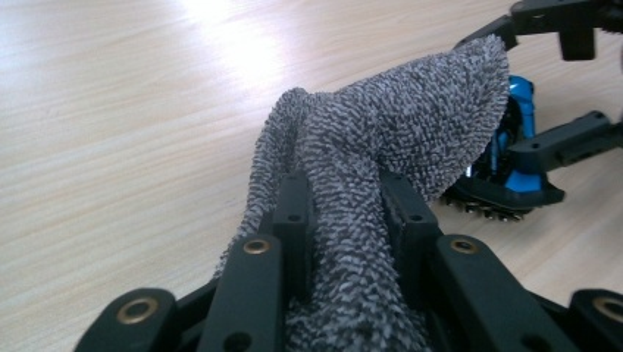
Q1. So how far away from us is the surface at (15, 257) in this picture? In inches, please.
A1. 5.9

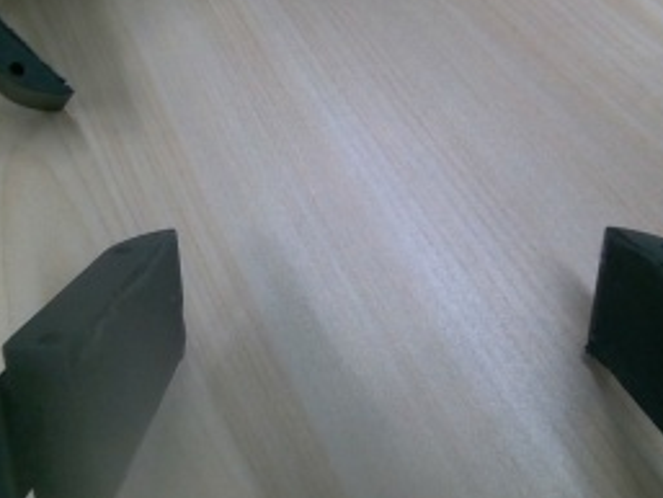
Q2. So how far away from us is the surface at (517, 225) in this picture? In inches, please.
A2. 4.6

